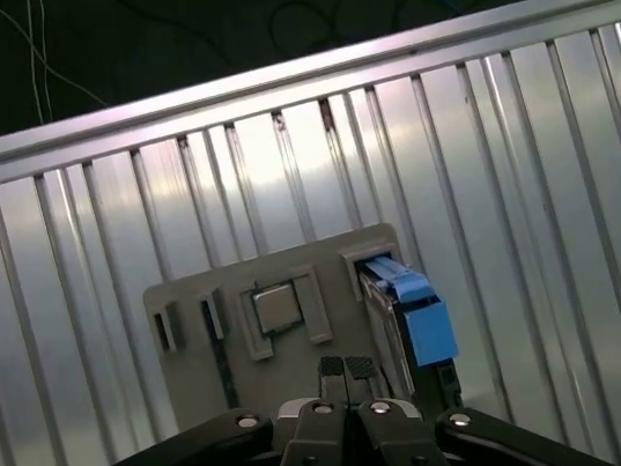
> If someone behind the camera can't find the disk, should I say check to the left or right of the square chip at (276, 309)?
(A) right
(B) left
(A) right
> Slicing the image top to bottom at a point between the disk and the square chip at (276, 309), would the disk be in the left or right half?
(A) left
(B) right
(B) right
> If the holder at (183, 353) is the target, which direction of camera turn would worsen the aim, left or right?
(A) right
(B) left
(A) right
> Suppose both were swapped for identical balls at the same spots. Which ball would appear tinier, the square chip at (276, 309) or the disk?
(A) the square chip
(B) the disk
(A) the square chip
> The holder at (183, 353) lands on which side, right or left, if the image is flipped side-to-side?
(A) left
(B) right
(B) right
